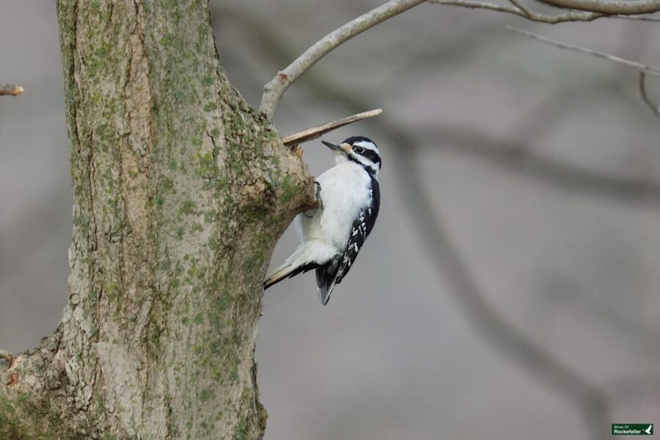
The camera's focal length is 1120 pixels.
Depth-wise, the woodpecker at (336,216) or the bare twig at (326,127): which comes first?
bare twig
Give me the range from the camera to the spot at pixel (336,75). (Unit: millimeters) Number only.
1674
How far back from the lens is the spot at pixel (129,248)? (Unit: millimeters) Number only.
866
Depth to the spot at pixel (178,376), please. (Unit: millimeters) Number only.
871
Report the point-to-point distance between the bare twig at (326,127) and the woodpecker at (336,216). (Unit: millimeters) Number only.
255
